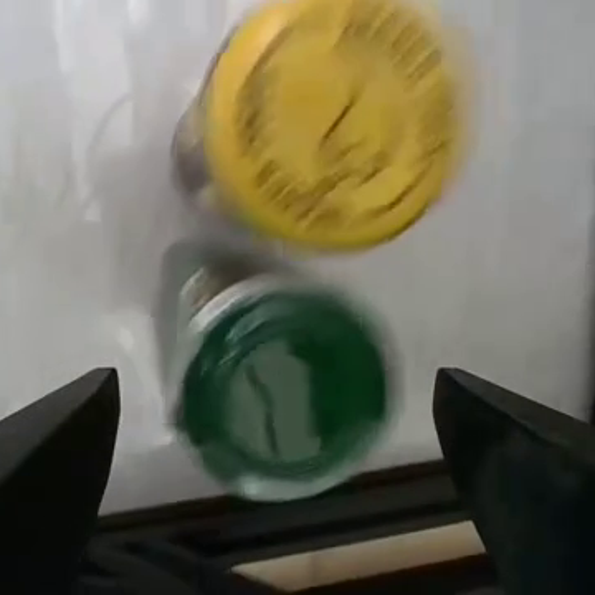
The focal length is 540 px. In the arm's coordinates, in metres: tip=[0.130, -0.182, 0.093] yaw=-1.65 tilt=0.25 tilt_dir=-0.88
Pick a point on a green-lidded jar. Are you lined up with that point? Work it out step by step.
Green-lidded jar: at (271, 346)
Spot straight below the gripper: (283, 395)
Error right in the image ≈ -0.004 m
Error up in the image ≈ 0.012 m
Image right, in the arm's axes = (cos(yaw), sin(yaw)) = (cos(-1.65), sin(-1.65)) = (-0.079, -0.997)
Image up, in the arm's axes = (-sin(yaw), cos(yaw)) = (0.997, -0.079)
Move = error right · image right + error up · image up = -0.004 · (-0.079, -0.997) + 0.012 · (0.997, -0.079) = (0.012, 0.003) m
Target = tip + move = (0.130, -0.182) + (0.012, 0.003) = (0.142, -0.179) m
Distance to move = √(0.012² + 0.003²) = 0.012 m
Lined up (within 0.02 m)? 0.012 < 0.02, so yes
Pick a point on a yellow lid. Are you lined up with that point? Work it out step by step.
Yellow lid: at (331, 126)
Spot straight below the gripper: (283, 395)
Error right in the image ≈ 0.006 m
Error up in the image ≈ 0.052 m
Image right, in the arm's axes = (cos(yaw), sin(yaw)) = (cos(-1.65), sin(-1.65)) = (-0.079, -0.997)
Image up, in the arm's axes = (-sin(yaw), cos(yaw)) = (0.997, -0.079)
Move = error right · image right + error up · image up = 0.006 · (-0.079, -0.997) + 0.052 · (0.997, -0.079) = (0.051, -0.010) m
Target = tip + move = (0.130, -0.182) + (0.051, -0.010) = (0.181, -0.192) m
Distance to move = √(0.051² + (-0.010)²) = 0.052 m
Lined up (within 0.02 m)? 0.052 ≥ 0.02, so no
